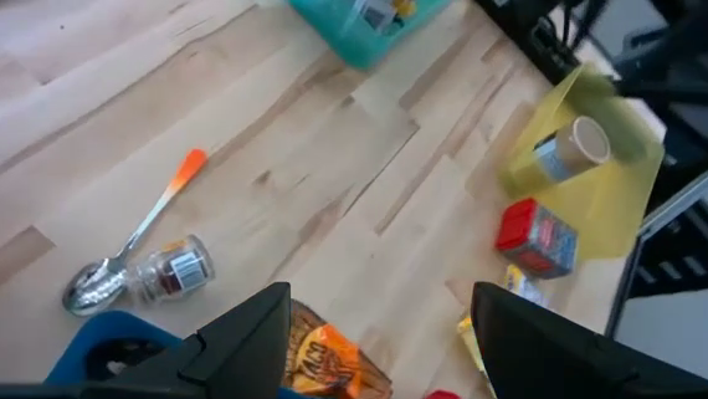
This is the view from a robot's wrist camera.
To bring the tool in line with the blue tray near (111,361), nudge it left.
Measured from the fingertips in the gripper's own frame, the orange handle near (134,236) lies 7.3 inches left, 2.5 inches down and 8.2 inches forward.
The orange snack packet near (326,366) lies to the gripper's left.
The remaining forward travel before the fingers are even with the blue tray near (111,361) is 4.7 inches.
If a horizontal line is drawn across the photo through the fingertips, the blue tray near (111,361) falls below it.
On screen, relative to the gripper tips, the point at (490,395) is lower.
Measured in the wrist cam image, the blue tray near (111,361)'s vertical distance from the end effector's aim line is 4.6 inches down.
